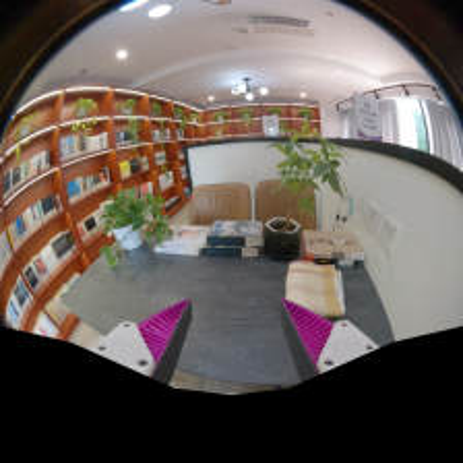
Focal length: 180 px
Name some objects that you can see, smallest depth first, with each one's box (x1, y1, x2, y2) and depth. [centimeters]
1. black plant pot: [265, 217, 302, 260]; 61.1 cm
2. book: [302, 229, 366, 260]; 61.9 cm
3. book: [207, 221, 265, 248]; 66.1 cm
4. book: [200, 246, 260, 256]; 70.0 cm
5. green potted plant: [99, 188, 172, 267]; 72.3 cm
6. book: [155, 225, 211, 256]; 73.9 cm
7. white plant pot: [114, 225, 145, 250]; 77.1 cm
8. brown leather chair: [254, 180, 316, 229]; 116.9 cm
9. brown leather chair: [188, 182, 250, 225]; 119.9 cm
10. green potted plant: [116, 99, 138, 116]; 176.9 cm
11. green potted plant: [151, 101, 163, 116]; 236.2 cm
12. green potted plant: [298, 107, 312, 122]; 379.8 cm
13. green potted plant: [240, 107, 254, 130]; 414.1 cm

